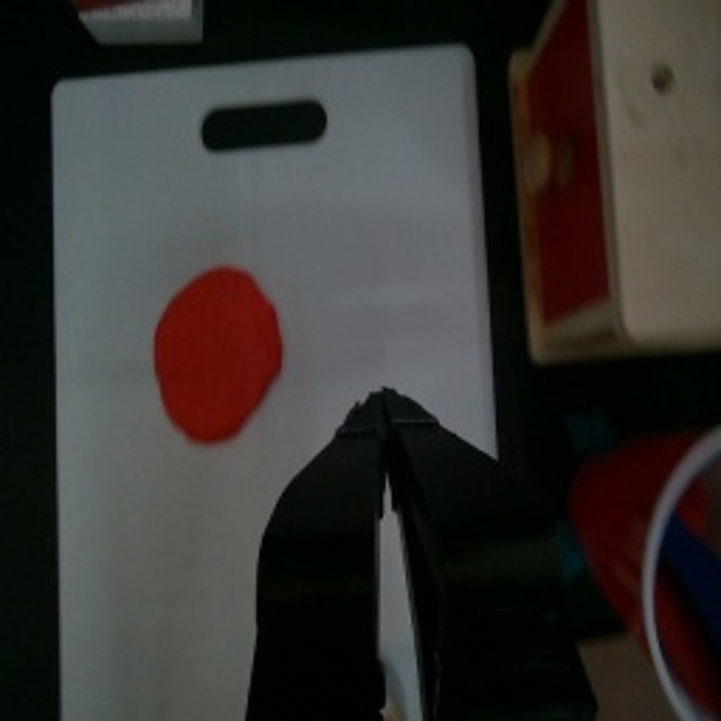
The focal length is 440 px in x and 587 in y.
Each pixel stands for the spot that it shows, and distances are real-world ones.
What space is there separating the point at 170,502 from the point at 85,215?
14.8 cm

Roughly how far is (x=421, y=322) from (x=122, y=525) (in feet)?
0.684

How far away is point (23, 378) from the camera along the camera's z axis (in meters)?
0.275

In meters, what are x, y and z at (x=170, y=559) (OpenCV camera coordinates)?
(-0.117, 0.092, 0.271)

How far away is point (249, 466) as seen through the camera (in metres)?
0.274

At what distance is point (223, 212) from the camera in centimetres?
28.2

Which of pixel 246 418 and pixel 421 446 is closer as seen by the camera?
pixel 421 446

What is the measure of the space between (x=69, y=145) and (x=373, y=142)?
19.7 centimetres

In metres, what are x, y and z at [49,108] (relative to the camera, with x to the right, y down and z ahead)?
(-0.203, -0.123, 0.285)

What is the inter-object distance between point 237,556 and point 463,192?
0.223m

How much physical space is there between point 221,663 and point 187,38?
299mm

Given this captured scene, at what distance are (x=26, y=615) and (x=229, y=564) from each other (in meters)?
0.127

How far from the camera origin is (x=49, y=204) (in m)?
0.282

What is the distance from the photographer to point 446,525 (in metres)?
0.075

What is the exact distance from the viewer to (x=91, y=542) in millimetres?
270

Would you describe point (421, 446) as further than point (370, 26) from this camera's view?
No

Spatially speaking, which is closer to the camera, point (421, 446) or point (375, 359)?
point (421, 446)

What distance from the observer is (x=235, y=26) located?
11.38 inches

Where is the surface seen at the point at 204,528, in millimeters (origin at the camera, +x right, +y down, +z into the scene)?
(-97, 78, 272)

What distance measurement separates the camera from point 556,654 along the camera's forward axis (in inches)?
2.63

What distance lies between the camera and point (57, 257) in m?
0.280
